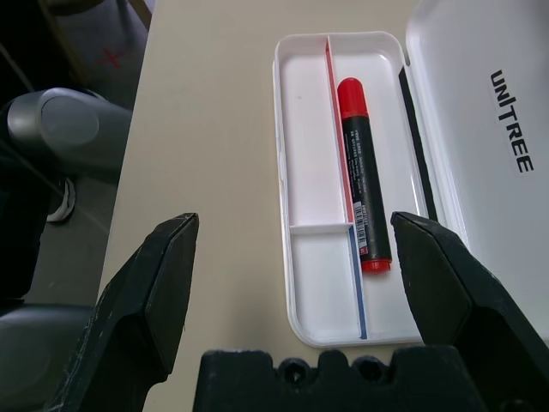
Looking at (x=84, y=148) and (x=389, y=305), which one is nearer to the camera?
(x=389, y=305)

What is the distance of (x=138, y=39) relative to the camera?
4.014ft

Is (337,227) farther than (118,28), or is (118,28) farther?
(118,28)

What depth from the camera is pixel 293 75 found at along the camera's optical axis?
233 millimetres

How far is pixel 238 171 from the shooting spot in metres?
0.21

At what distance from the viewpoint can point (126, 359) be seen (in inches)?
2.88

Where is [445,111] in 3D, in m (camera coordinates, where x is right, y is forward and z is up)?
(0.102, 0.194, 0.055)

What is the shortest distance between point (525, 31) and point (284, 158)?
0.13 metres

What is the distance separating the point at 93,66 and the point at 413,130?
1.28m

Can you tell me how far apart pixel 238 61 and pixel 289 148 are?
8.1 cm

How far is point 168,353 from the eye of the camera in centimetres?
8.7

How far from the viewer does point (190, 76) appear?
23.8 centimetres

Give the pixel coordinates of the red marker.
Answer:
[362,174]

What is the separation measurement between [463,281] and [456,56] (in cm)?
15.8

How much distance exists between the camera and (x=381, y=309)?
17.7cm

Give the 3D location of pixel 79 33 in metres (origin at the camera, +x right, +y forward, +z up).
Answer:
(-0.696, 1.230, 0.631)

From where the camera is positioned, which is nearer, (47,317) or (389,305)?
(389,305)

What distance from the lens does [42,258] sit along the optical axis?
94.7 centimetres
